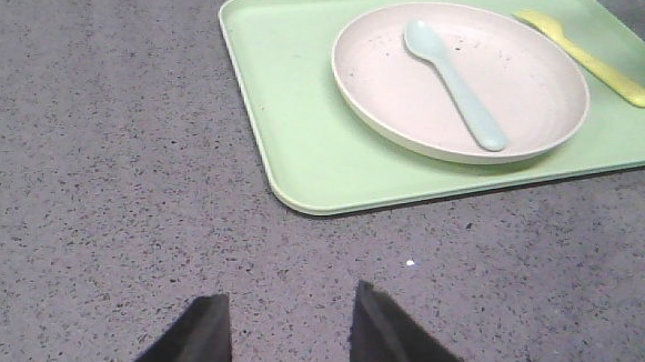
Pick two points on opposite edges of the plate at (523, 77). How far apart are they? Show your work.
True span ≈ 19.2 cm
Edge pixels: (332, 52), (586, 115)
Span in the image = √((586 − 332)² + (115 − 52)²) = 262 px
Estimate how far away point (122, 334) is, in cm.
29.5
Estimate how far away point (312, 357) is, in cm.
29.3
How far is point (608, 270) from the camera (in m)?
0.34
